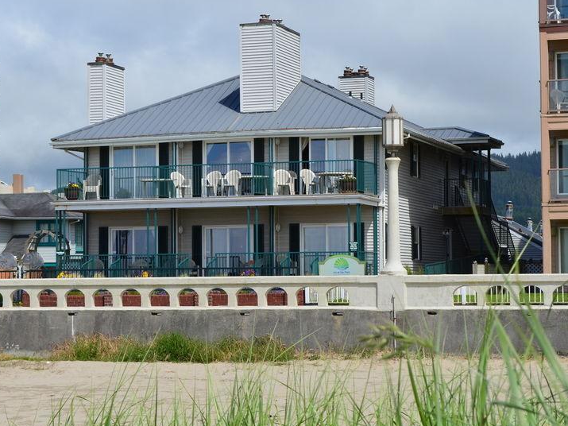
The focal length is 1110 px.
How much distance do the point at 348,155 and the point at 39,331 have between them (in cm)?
1477

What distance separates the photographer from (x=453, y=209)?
41.4m

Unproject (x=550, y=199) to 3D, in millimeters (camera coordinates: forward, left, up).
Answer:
(32541, -7753, 405)

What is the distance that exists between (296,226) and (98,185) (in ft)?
22.9

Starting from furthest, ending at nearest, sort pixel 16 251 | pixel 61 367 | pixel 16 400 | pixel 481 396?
pixel 16 251, pixel 61 367, pixel 16 400, pixel 481 396

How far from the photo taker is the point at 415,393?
407cm

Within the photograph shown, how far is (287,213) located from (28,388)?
1816 cm

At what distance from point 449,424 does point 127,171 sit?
3373 centimetres

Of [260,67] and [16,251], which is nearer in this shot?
[260,67]

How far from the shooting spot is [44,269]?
34.8 meters

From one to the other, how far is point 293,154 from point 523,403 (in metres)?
32.7

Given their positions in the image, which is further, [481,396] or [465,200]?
[465,200]

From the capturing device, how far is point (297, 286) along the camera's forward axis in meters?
22.3

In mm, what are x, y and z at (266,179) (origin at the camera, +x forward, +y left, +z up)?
(35286, 558, 1077)

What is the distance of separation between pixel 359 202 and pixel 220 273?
16.3ft

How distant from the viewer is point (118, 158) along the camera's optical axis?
38.1 metres

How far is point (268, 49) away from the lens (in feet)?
122

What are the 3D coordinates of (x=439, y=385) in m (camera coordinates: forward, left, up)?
(5.14, -0.72, -0.79)

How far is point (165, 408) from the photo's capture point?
49.5ft

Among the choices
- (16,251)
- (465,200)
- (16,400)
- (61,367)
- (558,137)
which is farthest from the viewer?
(16,251)

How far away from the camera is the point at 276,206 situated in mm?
35233

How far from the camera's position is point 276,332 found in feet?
71.2

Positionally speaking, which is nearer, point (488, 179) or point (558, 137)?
point (558, 137)
